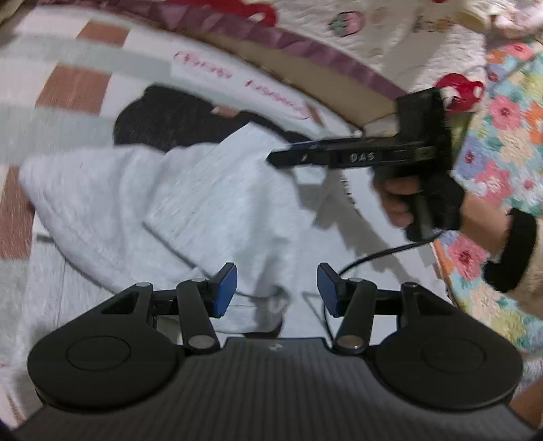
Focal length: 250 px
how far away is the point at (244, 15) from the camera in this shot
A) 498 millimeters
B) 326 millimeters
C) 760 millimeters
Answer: B
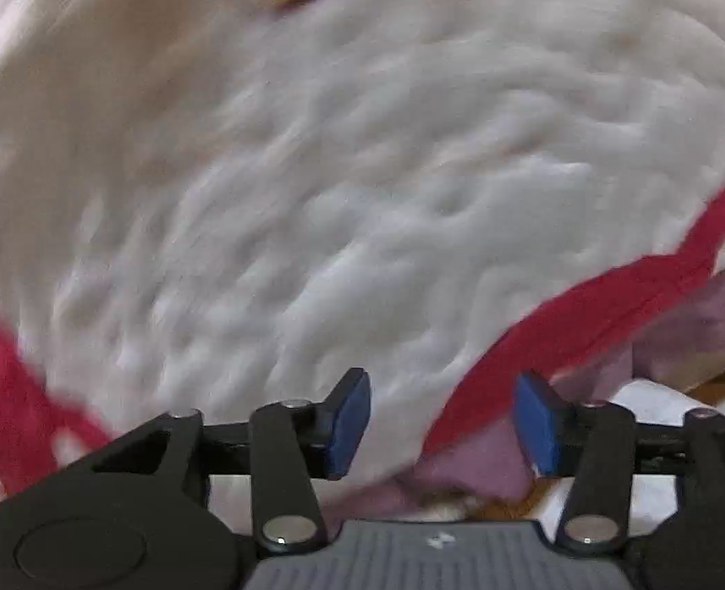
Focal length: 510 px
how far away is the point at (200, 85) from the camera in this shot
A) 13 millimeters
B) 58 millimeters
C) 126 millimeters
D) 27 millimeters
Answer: C
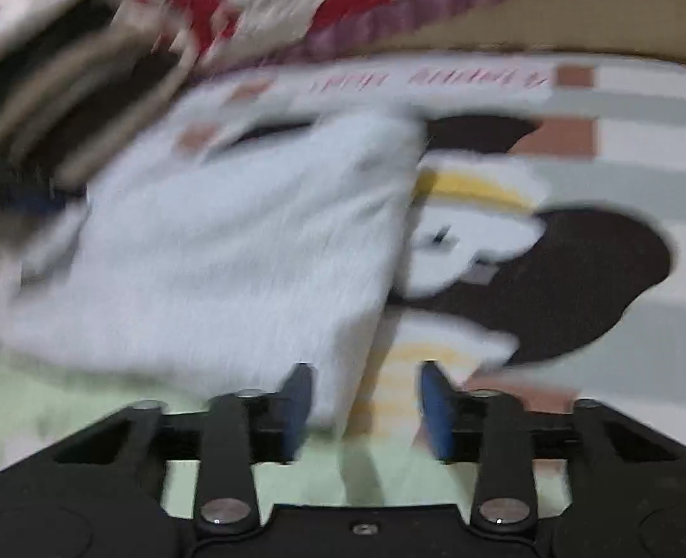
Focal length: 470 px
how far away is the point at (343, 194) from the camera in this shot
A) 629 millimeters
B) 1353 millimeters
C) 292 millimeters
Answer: C
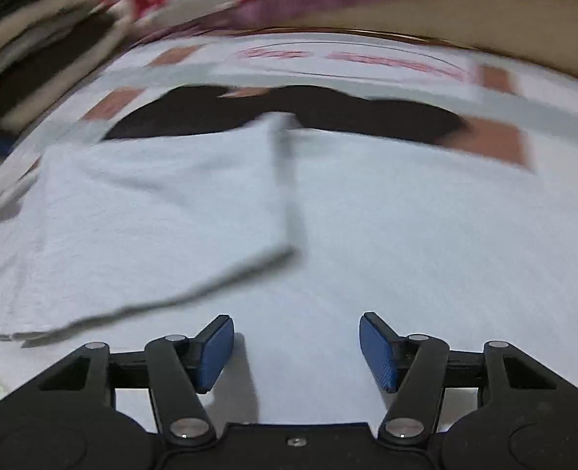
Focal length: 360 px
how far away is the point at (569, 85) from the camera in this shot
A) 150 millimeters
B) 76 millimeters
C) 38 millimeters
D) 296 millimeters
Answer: D
